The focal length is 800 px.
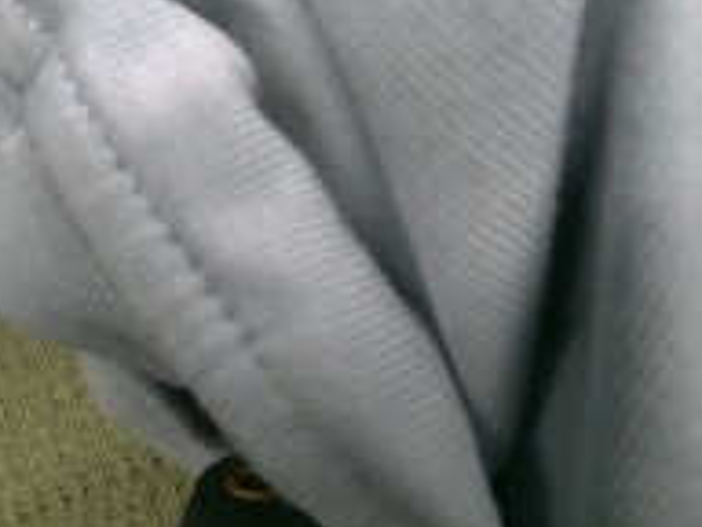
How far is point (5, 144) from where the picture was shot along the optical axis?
7.4cm

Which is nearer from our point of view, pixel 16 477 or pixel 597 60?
pixel 597 60

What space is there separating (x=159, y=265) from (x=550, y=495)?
0.039 meters

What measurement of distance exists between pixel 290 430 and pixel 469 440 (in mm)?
15

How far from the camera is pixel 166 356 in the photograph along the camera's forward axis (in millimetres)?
69

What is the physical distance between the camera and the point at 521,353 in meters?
0.068

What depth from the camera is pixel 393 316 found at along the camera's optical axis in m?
0.066

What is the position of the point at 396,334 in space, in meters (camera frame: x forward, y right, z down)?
(0.066, 0.004, 0.006)

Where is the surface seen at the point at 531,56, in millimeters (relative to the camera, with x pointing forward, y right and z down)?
(63, 14, -16)

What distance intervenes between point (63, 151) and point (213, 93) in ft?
0.045

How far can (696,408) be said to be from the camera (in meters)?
0.062

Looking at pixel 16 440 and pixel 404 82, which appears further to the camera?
pixel 16 440

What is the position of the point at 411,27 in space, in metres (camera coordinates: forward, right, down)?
(0.065, 0.005, -0.019)

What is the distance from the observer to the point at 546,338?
0.230 feet

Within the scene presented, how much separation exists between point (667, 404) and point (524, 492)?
0.055 feet

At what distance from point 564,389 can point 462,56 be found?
0.096 ft

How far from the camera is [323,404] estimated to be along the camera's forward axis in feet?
0.211

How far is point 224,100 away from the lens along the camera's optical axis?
0.065 meters

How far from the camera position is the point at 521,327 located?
0.067 meters

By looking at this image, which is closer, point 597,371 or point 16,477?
point 597,371

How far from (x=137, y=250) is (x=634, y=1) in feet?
0.143
